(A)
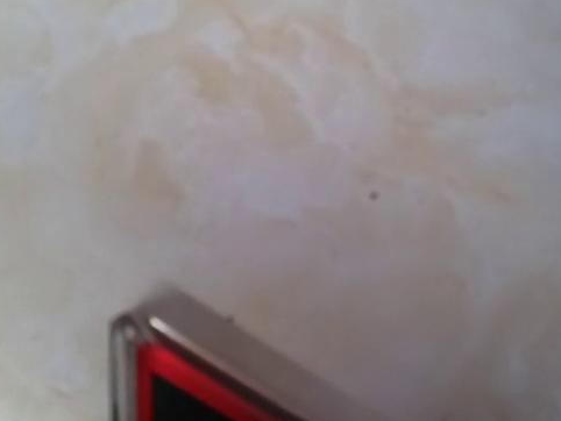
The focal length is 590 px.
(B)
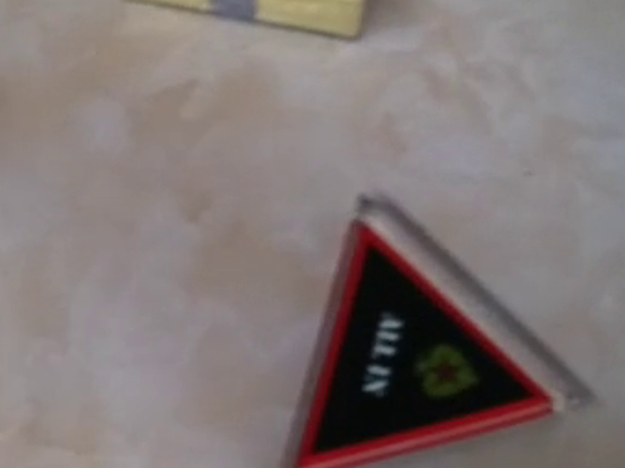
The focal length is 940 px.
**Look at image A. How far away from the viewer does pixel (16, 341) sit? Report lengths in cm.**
about 10 centimeters

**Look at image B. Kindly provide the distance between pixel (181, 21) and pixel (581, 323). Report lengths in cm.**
about 13 centimeters

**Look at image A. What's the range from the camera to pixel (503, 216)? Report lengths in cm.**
about 9 centimeters

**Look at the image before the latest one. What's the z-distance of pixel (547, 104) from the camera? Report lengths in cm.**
about 9 centimeters

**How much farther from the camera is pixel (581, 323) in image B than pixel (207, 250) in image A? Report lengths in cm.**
13 centimeters

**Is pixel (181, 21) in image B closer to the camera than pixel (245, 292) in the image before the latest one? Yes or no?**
no

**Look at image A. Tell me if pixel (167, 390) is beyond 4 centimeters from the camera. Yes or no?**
yes

